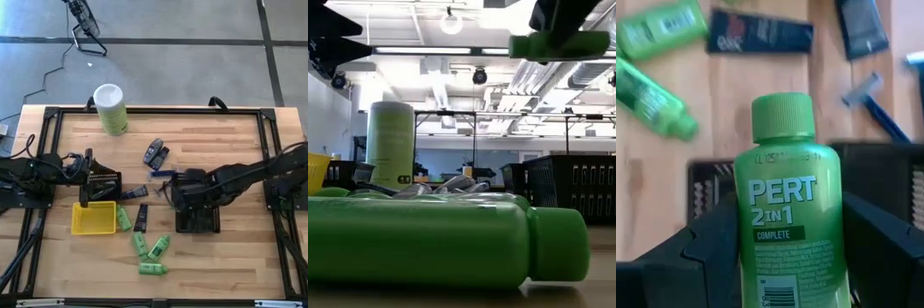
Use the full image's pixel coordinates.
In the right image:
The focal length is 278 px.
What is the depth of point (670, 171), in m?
0.268
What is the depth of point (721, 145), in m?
0.271
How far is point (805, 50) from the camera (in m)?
0.260
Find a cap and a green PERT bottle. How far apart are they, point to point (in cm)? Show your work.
Cap: pixel (783, 116), depth ≈ 9.4 cm
Green PERT bottle: pixel (787, 205), depth ≈ 8.6 cm
Gap in the image plane ≈ 2.9 cm
Depth gap = 9.4 − 8.6 = 0.8 cm
Distance = √(gap in the image plane² + depth gap²) = √(2.9² + 0.8²) = 3.0 cm
